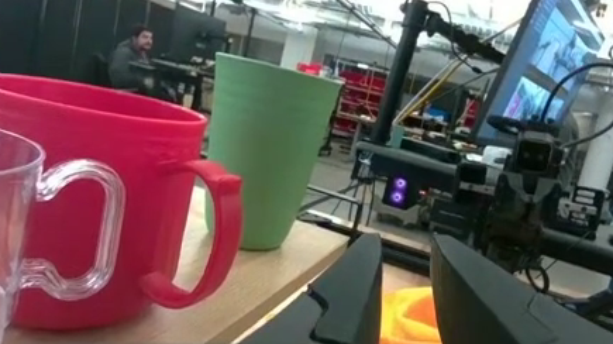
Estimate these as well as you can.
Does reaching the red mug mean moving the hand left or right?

Looks like left.

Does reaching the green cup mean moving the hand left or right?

Looks like left.

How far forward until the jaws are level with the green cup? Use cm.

The green cup: 17.9 centimeters.

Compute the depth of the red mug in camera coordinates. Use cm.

16.7 centimeters or so.

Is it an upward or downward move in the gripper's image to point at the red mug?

Direction: up.

